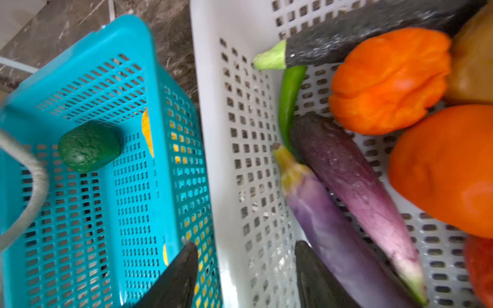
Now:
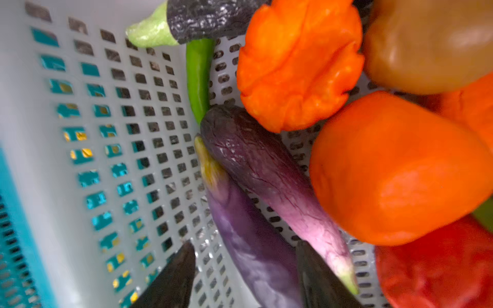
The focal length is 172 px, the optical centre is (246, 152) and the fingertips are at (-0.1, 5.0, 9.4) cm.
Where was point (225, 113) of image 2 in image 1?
[312, 121]
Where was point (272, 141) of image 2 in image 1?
[351, 147]
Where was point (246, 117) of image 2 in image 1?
[330, 125]
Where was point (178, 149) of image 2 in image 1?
[259, 157]
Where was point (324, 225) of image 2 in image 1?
[393, 227]
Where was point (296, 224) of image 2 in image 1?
[365, 219]
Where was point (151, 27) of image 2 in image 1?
[272, 56]
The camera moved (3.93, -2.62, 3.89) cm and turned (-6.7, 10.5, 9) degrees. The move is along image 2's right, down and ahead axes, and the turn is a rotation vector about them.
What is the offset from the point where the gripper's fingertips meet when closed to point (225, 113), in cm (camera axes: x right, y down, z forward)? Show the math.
Same point in image 1: (312, 121)
Lens distortion: small
Without the rotation = (312, 121) rotated by (6.7, -10.5, -9) degrees = (272, 94)
Parallax in x = 272 - 225 = 47 px
Pixels from centre = 272 - 246 = 26 px
Depth = (focal length · move right - pixels from centre · move ahead) / parallax = (172 · 3.93 - 26 · 3.89) / 47 = (675.96 - 101.14) / 47 = 574.82 / 47 = 12.2 cm
Right of the camera ≈ -1.5 cm
Down from the camera ≈ -2.6 cm
From the fingertips = (right, down, depth) - fingertips = (-1.5, -2.6, 12.2) - (-0.1, 5.0, 9.4) = (-1.4, -7.6, 2.8) cm
Is that point where the fingertips would close? no
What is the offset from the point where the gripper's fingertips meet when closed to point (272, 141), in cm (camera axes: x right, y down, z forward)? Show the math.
Same point in image 1: (351, 147)
Lens distortion: small
Without the rotation = (351, 147) rotated by (6.7, -10.5, -9) degrees = (310, 115)
Parallax in x = 310 - 272 = 38 px
Pixels from centre = 310 - 246 = 64 px
Depth = (focal length · move right - pixels from centre · move ahead) / parallax = (172 · 3.93 - 64 · 3.89) / 38 = (675.96 - 248.96) / 38 = 427 / 38 = 11.2 cm
Right of the camera = (x - centre x) · depth / focal length = (272 - 246) · 11.2 / 172 = 1.7 cm
Down from the camera = (y - centre y) · depth / focal length = (141 - 152) · 11.2 / 172 = -0.7 cm
From the fingertips = (right, down, depth) - fingertips = (1.7, -0.7, 11.2) - (-0.1, 5.0, 9.4) = (1.8, -5.7, 1.8) cm
Is that point where the fingertips would close? no
